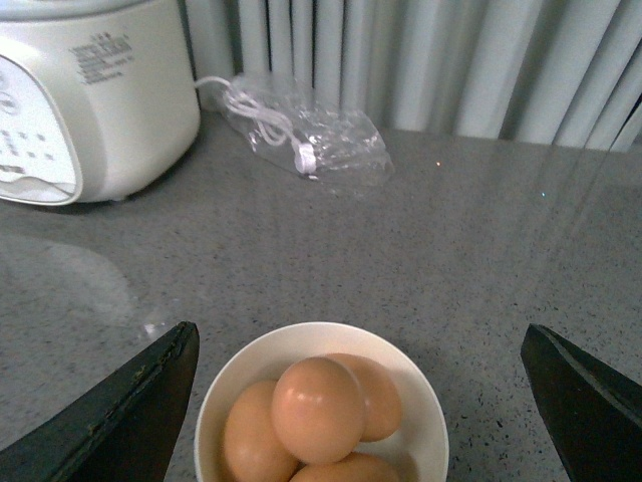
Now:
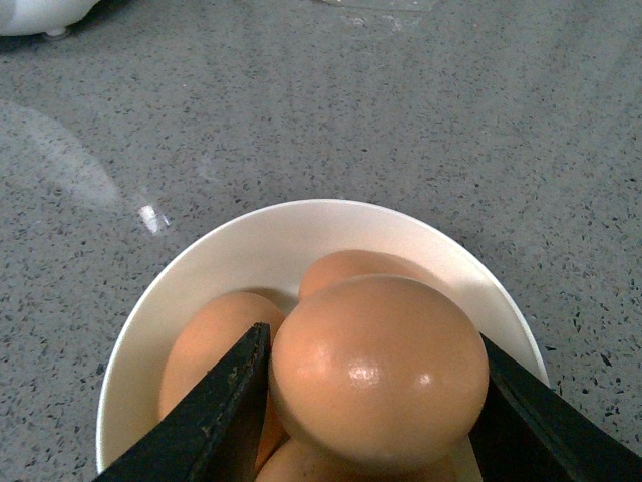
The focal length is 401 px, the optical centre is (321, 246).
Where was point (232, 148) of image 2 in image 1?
[249, 284]
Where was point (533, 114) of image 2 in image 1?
[451, 260]
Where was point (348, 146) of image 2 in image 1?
[329, 282]
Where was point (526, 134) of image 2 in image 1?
[447, 273]
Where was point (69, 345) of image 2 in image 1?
hidden
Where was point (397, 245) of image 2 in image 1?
[361, 349]
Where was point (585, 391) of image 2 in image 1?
[486, 444]
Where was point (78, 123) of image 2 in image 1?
[138, 265]
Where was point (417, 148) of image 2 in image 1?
[375, 284]
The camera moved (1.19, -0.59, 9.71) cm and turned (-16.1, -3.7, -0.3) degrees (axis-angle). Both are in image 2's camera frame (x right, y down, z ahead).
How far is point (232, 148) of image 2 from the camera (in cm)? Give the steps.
Same point in image 1: (249, 284)
Lens distortion: small
Corrected for the turn = (249, 284) rotated by (16.1, 3.7, 0.3) degrees = (275, 170)
Parallax in x = 275 - 232 = 43 px
Pixels from centre = 275 - 321 = -46 px
Depth = (focal length · move right - pixels from centre · move ahead) / parallax = (401 · 1.19 - (-46) · 9.71) / 43 = (477.19 - (-446.66)) / 43 = 923.85 / 43 = 21.5 cm
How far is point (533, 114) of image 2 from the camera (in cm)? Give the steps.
Same point in image 1: (451, 260)
Lens distortion: small
Corrected for the turn = (451, 260) rotated by (16.1, 3.7, 0.3) degrees = (485, 145)
Parallax in x = 485 - 533 = -48 px
Pixels from centre = 485 - 321 = 164 px
Depth = (focal length · move right - pixels from centre · move ahead) / parallax = (401 · 1.19 - 164 · 9.71) / (-48) = (477.19 - 1592.44) / (-48) = -1115.25 / (-48) = 23.2 cm
